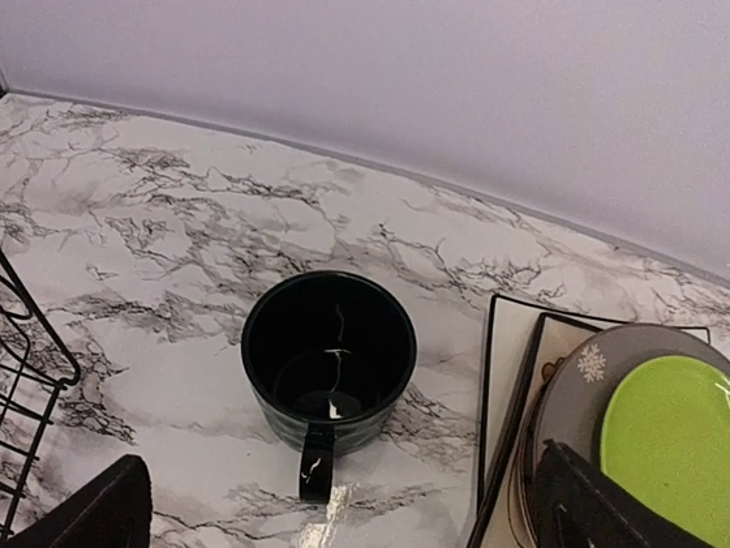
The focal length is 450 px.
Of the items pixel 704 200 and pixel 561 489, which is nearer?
pixel 561 489

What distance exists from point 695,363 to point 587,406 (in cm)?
9.4

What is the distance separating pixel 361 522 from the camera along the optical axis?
244 mm

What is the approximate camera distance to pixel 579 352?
26.4 cm

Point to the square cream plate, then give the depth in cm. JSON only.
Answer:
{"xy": [506, 337], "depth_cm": 30.7}

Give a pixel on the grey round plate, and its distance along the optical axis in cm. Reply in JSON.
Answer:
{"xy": [576, 382], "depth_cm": 25.5}

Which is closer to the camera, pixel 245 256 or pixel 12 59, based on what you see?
pixel 245 256

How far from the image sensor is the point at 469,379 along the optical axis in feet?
1.014

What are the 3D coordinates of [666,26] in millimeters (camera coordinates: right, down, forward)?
(241, -189, 261)

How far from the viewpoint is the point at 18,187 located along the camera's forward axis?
389 mm

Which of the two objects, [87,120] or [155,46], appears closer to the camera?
[155,46]

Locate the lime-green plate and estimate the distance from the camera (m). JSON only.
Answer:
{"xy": [687, 436], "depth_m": 0.230}

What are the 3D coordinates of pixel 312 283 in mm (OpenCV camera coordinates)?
(-29, 5, 248)

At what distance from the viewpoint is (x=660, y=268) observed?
0.392m

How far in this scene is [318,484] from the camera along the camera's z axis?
20.2cm

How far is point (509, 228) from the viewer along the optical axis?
40.3cm

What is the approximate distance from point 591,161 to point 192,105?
43.8 cm

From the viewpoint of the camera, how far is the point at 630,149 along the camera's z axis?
354mm

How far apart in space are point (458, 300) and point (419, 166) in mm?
166

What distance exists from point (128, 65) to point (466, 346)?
0.492 meters
